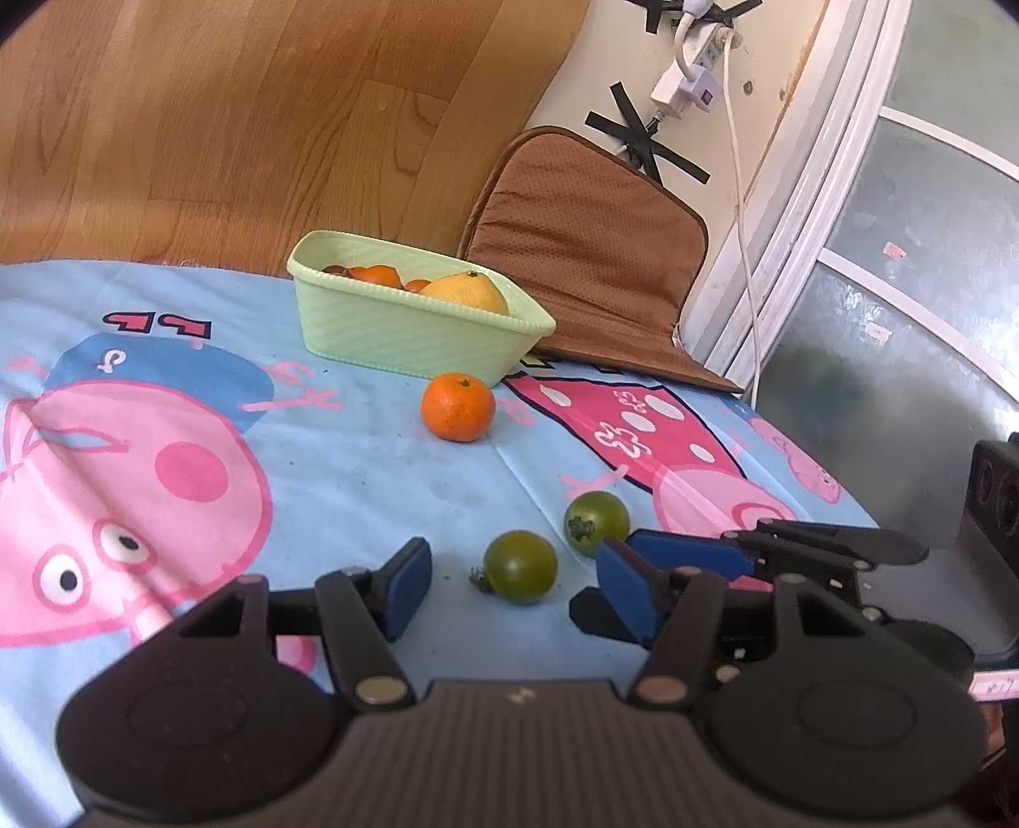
Operator: Would a robot be mistaken if it reported that the green tomato at (521, 566) appears left of the white power strip at (698, 64) in the camera image? Answer in JSON.
Robot: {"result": "no"}
Operator: Pushing the green tomato at (521, 566) away from the white power strip at (698, 64): left or right, camera view? Answer in JSON.
Robot: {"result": "left"}
Operator: First claim: the white power strip at (698, 64) is closer to the camera than the green tomato at (521, 566). Second claim: the green tomato at (521, 566) is closer to the camera than the white power strip at (698, 64). Which should be rejected, the second claim or the first claim? Answer in JSON.
Robot: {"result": "the first claim"}
Operator: Dragging both straight at the camera, does the green tomato at (521, 566) reach it before the white power strip at (698, 64)? Answer in JSON.
Robot: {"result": "yes"}
